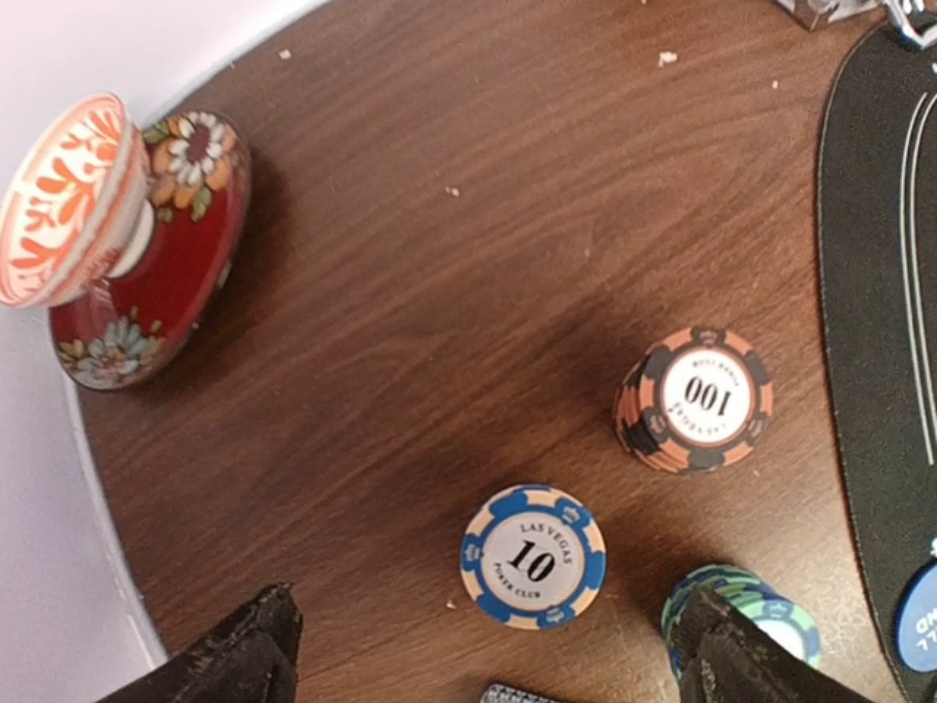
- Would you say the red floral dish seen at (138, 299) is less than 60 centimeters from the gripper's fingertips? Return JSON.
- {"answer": true}
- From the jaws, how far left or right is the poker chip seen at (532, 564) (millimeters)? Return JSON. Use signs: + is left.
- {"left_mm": -12}
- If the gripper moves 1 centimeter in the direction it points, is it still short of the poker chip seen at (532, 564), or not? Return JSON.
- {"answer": true}
